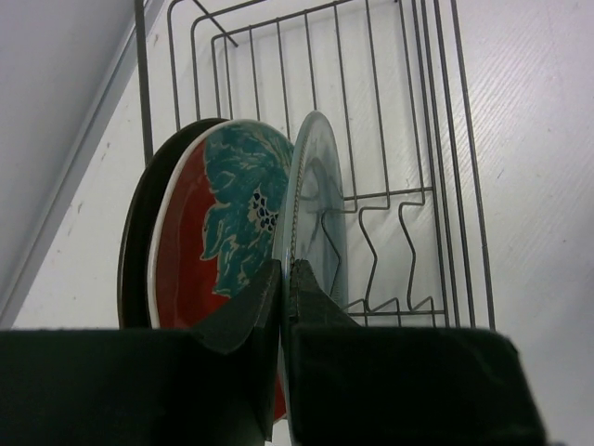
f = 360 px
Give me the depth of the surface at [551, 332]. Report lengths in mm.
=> 306
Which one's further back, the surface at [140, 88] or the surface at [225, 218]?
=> surface at [140, 88]
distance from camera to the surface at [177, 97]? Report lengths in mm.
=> 418
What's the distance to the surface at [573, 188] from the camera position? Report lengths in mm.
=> 301
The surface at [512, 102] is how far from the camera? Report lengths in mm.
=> 315
